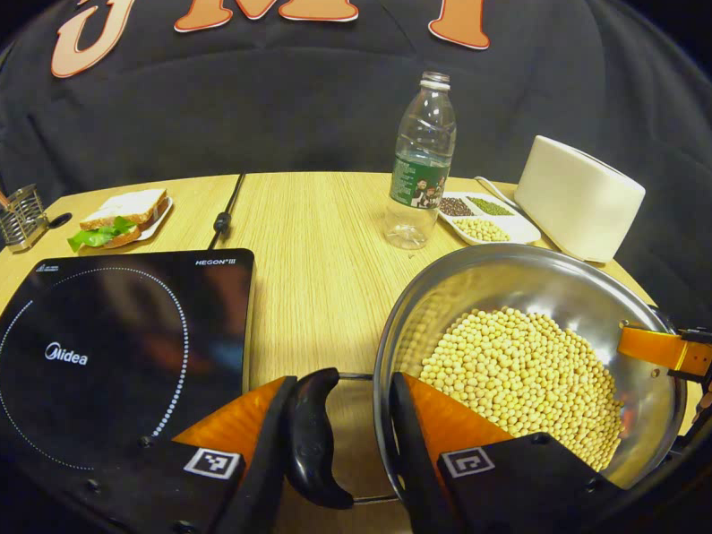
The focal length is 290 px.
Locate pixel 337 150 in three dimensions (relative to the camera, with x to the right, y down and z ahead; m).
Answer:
(-0.034, -0.262, 0.522)

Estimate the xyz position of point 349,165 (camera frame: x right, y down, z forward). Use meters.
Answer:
(-0.010, -0.236, 0.553)

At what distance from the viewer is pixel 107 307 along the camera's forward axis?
160 millimetres

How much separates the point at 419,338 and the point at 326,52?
51.8cm

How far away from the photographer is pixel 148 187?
1.492 ft

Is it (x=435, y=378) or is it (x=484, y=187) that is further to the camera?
(x=484, y=187)

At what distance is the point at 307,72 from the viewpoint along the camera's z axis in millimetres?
390

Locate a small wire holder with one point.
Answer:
(20, 217)

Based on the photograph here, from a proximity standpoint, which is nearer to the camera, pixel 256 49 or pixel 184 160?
pixel 256 49

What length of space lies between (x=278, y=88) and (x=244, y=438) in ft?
1.820

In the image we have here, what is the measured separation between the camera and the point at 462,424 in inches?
3.64

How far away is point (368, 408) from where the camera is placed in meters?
0.182

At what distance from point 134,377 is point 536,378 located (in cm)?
28.6

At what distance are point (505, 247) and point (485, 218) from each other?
0.605 ft

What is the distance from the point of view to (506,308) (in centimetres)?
23.3

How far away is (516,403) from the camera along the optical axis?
161mm

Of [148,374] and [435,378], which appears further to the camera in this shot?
[435,378]

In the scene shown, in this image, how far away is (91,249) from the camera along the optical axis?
26.3 centimetres
